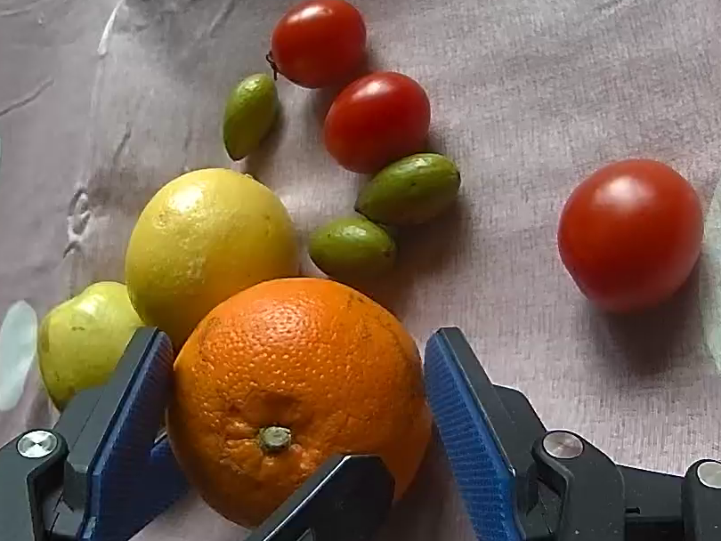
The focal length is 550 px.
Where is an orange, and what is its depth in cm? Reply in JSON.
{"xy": [299, 373], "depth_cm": 10.5}
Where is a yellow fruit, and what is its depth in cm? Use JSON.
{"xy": [214, 232], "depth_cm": 14.7}
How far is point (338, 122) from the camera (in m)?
0.156
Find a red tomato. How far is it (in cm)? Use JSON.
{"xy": [630, 224], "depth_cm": 9.0}
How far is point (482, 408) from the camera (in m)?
0.084
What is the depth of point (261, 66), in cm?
21.4
